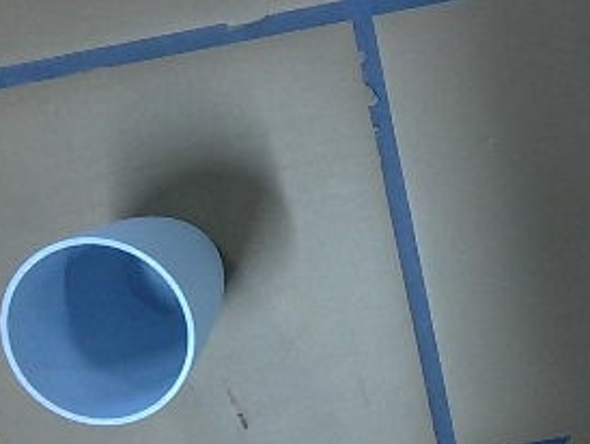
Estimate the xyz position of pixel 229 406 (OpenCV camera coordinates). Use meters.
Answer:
(-0.033, 0.095, 0.525)

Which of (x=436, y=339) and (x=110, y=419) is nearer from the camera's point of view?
(x=110, y=419)

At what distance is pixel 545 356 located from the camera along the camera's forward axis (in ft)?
1.62

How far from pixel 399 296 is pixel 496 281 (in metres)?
0.05

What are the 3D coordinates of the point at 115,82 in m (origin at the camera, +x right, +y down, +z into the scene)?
(-0.085, -0.066, 0.499)

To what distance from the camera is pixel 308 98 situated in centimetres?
48.6

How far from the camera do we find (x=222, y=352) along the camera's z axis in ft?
1.70

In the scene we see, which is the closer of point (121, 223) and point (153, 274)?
point (121, 223)

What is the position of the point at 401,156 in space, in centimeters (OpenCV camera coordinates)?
(5.2, -3.2, 48.5)

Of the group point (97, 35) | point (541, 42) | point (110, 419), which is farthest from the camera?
point (97, 35)

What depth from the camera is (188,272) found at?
43.7 cm

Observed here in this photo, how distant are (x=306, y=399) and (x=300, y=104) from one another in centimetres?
15.1

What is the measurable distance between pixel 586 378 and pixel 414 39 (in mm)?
190

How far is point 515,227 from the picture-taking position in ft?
1.58

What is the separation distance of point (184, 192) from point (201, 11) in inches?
3.45

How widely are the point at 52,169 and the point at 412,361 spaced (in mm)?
201

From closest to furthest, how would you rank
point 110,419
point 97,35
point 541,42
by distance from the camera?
point 110,419
point 541,42
point 97,35

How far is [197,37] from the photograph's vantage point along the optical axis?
1.602ft

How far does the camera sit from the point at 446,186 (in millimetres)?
484

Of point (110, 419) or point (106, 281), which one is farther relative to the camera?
point (106, 281)

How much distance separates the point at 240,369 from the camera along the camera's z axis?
20.46 inches

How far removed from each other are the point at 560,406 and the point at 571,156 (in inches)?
5.09

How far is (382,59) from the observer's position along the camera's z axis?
0.48 meters
